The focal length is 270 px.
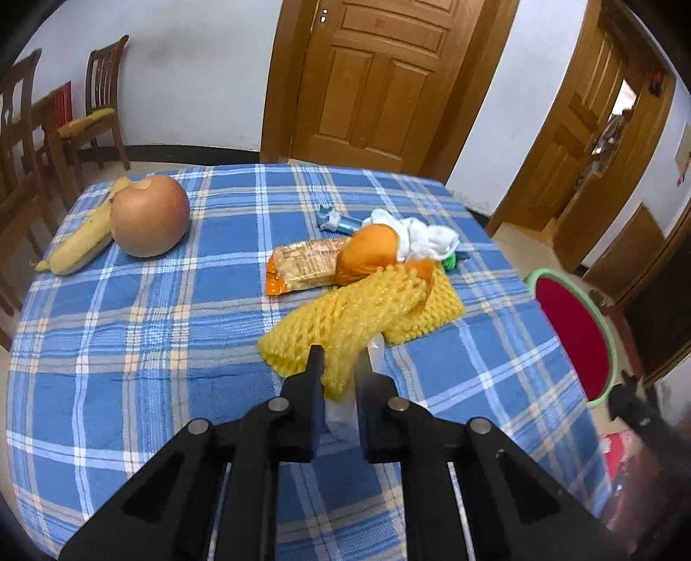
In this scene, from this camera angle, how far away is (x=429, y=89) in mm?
1038

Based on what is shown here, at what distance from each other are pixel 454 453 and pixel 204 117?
1576 millimetres

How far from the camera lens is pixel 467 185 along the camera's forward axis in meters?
1.23

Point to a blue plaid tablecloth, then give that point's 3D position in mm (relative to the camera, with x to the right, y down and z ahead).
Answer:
(143, 328), at (-139, 30, 145)

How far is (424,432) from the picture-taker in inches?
2.56

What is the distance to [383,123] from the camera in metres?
1.24

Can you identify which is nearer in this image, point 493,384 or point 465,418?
point 465,418

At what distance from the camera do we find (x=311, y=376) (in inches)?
3.76

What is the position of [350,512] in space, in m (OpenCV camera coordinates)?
(0.005, 0.126, 0.108)

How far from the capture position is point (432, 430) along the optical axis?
0.216 ft

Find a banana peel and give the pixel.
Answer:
[82,242]

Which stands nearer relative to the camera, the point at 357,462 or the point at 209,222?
the point at 357,462

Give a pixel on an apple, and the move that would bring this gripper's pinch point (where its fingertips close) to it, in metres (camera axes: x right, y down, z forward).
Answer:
(149, 216), offset (-0.140, -0.085, 0.020)

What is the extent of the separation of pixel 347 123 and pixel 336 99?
0.16m

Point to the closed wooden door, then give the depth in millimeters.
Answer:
(380,78), 1045 millimeters

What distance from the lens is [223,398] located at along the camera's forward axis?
13.5cm

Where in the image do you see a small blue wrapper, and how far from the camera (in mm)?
[337, 220], 244 mm

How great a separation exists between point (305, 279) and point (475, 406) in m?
0.16

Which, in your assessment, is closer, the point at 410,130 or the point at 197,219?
the point at 197,219

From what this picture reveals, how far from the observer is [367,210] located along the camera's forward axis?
29.0 cm

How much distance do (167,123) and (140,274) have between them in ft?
5.04

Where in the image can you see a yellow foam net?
(346, 319)

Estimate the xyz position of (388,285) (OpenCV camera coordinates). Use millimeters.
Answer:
(23, 0, 134)
